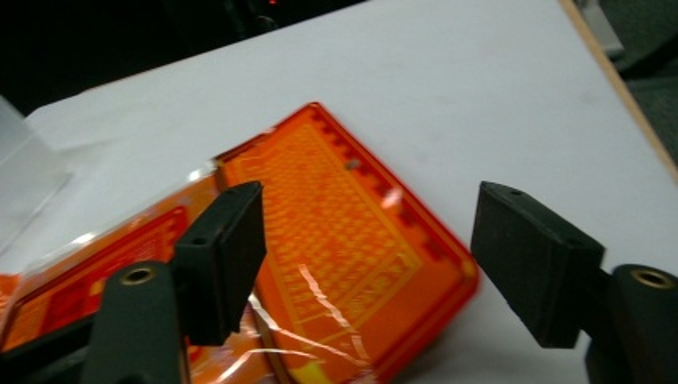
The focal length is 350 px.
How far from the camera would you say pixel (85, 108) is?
20.1 in
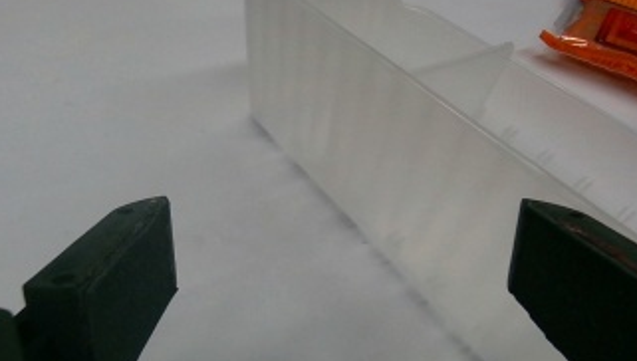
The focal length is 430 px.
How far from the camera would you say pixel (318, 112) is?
7.8 in
